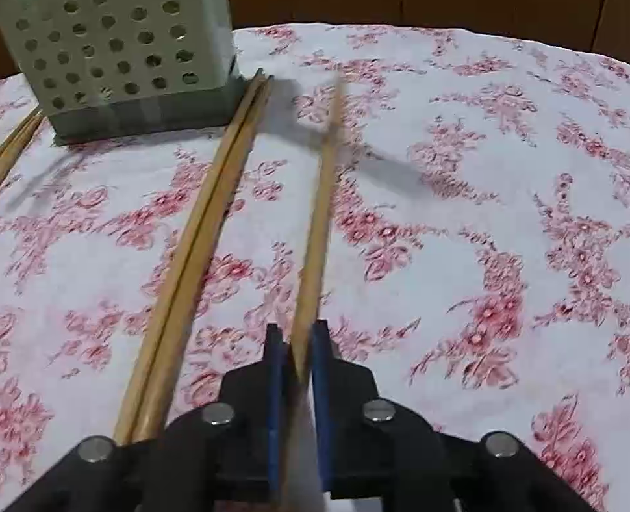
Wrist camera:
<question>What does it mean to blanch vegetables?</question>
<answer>Boiling them briefly, then cooling them quickly in ice water.</answer>
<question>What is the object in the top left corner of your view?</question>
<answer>It's a grey-green container with rows of round holes in its side.</answer>
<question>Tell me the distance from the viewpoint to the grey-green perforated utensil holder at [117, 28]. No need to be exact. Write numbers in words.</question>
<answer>one hundred sixty-three millimetres</answer>
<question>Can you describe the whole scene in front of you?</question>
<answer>I'm looking at a surface covered with a white cloth that has a red floral pattern. Several long, thin wooden sticks lie on it, one of them in line with my dark gripper fingers. A grey-green container with round holes stands on the cloth near the far left.</answer>
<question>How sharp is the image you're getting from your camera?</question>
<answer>It's a little soft and grainy, but the main objects are still clear.</answer>
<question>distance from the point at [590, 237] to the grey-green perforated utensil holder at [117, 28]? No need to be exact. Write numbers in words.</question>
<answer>two hundred fifty-seven millimetres</answer>
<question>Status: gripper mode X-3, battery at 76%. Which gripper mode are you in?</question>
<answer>I'm in gripper mode X-3.</answer>
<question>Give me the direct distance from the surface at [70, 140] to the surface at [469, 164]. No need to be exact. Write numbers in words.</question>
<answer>two hundred forty-five millimetres</answer>
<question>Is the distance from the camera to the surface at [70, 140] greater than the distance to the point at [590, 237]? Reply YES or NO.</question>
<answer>YES</answer>
